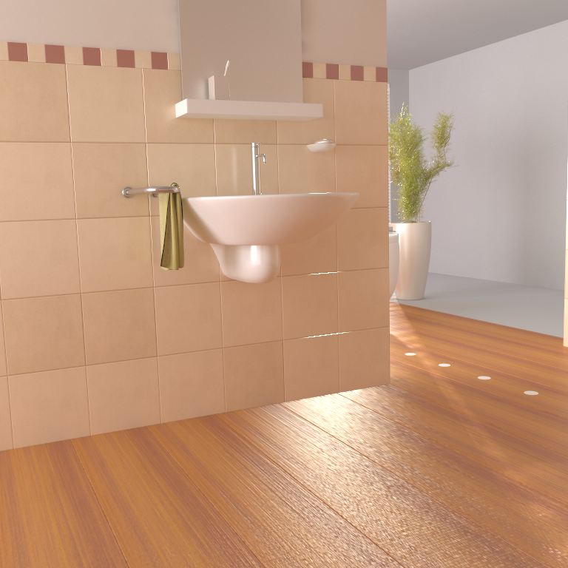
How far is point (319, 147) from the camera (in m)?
2.659
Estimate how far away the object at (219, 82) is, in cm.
243.0
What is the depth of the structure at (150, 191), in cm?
227.2
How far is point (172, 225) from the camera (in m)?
2.265
